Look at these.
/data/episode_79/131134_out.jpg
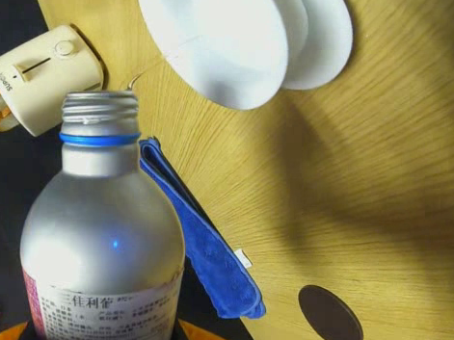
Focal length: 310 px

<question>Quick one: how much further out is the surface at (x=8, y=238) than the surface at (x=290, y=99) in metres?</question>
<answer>Looks like 0.204 m.</answer>
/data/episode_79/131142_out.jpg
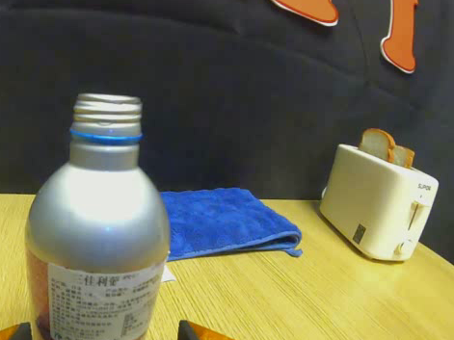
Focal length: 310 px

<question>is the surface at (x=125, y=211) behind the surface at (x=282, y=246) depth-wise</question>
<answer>No</answer>
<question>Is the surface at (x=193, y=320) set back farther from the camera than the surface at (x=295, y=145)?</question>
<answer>No</answer>
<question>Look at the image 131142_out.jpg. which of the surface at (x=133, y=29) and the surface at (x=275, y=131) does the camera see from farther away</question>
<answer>Looks like the surface at (x=275, y=131).</answer>
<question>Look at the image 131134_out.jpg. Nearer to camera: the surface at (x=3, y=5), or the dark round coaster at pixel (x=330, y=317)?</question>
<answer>Closer: the dark round coaster at pixel (x=330, y=317)</answer>
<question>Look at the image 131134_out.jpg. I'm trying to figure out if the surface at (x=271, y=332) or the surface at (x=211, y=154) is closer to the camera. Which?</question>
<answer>The surface at (x=211, y=154), it seems.</answer>
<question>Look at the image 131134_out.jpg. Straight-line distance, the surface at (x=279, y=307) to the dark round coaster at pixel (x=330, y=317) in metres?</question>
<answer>About 0.106 m apart.</answer>
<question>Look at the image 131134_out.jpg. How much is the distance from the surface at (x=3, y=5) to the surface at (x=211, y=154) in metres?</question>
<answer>Close to 0.553 m.</answer>
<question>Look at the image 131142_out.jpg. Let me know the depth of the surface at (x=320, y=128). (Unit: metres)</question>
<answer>0.527 m, roughly.</answer>
